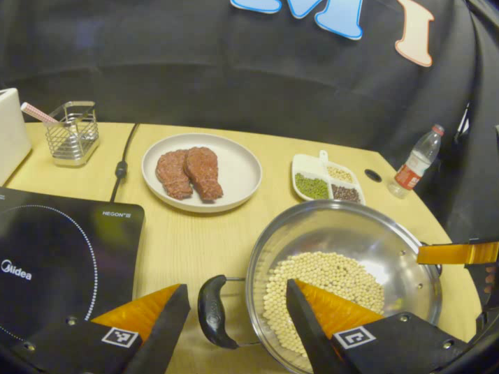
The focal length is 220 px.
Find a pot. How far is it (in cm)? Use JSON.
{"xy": [340, 227], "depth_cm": 29.4}
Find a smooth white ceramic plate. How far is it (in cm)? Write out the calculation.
Location: (240, 173)
Edges: (142, 173), (262, 173)
Apparent size = 262 - 142 = 120 px
Physical size ≈ 21.1 cm
Depth = focal length · physical size / apparent size = 220 · 21.1 / 120 = 38.7 cm
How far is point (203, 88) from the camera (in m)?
0.499
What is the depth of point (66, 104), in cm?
32.4
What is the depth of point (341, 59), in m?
0.481
